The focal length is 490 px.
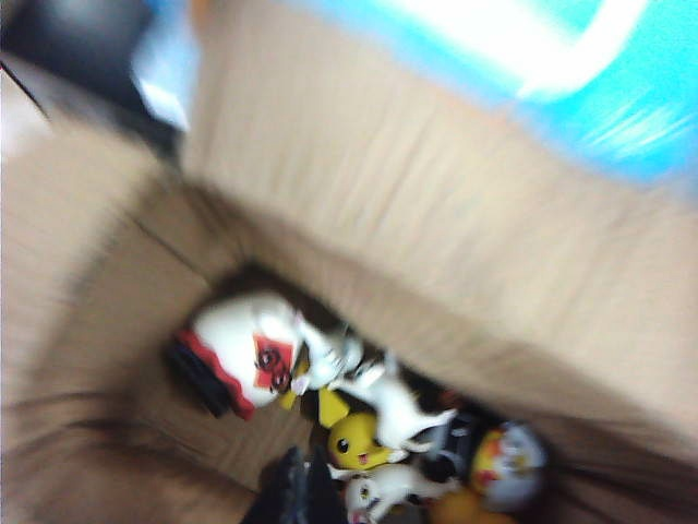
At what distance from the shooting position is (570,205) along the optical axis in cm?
13.6

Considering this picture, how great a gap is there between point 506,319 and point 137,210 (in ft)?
0.372

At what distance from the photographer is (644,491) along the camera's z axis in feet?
0.600

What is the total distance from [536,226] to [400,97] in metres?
0.051

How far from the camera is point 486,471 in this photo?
0.772ft

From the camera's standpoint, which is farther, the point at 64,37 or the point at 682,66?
the point at 64,37

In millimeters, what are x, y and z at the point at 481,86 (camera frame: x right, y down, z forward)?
(35, -48, 136)

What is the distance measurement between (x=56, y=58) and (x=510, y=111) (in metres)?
0.162

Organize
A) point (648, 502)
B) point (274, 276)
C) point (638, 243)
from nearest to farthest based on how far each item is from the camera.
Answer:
point (638, 243)
point (648, 502)
point (274, 276)

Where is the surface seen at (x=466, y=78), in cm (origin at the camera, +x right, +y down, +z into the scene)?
(3.0, -5.0, 13.6)

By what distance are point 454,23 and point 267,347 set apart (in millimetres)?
147

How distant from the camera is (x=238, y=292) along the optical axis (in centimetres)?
24.1

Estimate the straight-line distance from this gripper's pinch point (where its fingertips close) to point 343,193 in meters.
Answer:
0.076

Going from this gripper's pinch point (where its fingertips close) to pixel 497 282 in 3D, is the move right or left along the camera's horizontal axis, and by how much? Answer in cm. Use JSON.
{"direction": "right", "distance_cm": 5.0}

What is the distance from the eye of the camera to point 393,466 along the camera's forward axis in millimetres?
241

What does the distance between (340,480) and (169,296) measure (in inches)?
4.80

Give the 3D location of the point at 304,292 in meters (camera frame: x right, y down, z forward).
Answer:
(-0.025, 0.015, 0.242)

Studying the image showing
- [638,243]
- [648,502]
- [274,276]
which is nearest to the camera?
[638,243]

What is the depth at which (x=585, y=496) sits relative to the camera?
219mm

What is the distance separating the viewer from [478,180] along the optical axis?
0.450 ft

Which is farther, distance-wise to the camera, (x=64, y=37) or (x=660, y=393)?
(x=64, y=37)

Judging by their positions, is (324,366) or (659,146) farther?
(324,366)

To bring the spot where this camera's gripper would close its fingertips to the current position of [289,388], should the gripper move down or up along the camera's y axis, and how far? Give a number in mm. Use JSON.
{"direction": "down", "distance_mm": 22}

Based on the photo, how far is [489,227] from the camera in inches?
5.50

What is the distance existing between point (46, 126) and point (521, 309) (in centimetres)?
15.3

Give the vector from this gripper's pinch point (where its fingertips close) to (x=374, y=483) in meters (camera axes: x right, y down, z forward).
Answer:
(0.018, 0.069, 0.141)

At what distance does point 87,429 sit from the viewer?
0.169 metres
